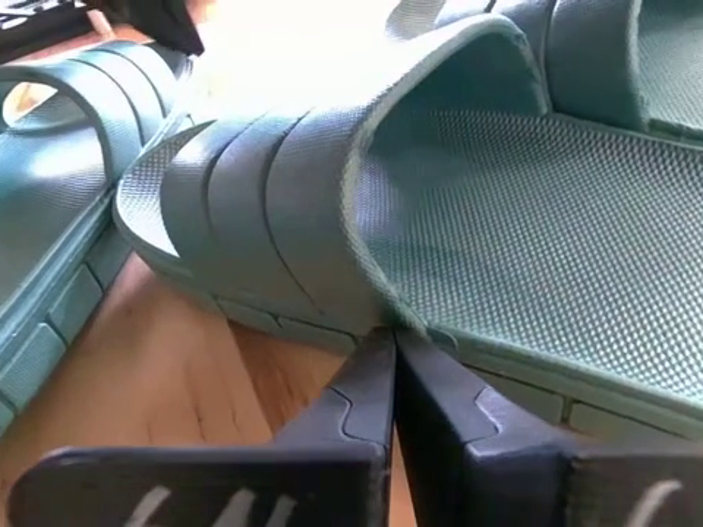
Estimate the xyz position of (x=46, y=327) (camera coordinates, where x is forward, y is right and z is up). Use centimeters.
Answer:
(15.8, -10.2, -2.1)

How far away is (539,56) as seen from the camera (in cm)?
15.9

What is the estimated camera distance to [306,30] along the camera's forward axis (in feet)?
1.02

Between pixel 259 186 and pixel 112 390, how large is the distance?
88 mm

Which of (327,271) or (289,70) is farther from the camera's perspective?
(289,70)

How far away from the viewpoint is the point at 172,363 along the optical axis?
15.2cm

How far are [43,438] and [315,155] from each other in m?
0.12

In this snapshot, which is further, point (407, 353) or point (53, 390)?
point (53, 390)

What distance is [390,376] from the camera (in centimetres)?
7.9

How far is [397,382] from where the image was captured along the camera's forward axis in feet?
0.28

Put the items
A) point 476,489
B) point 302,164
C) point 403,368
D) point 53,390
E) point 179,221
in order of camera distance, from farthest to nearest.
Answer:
point 53,390, point 179,221, point 302,164, point 403,368, point 476,489

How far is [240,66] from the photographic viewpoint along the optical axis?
0.29m

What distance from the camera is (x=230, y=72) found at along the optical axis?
28.8 centimetres

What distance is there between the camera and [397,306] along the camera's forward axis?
105 millimetres

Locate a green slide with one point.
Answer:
(536, 191)

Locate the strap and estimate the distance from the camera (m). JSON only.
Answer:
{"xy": [286, 191], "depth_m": 0.108}

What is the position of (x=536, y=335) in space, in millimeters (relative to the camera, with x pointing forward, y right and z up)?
(111, 43, -17)

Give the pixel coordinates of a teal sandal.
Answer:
[8, 220]

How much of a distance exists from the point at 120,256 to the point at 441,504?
6.34 inches

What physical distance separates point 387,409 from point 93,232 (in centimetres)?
15.0
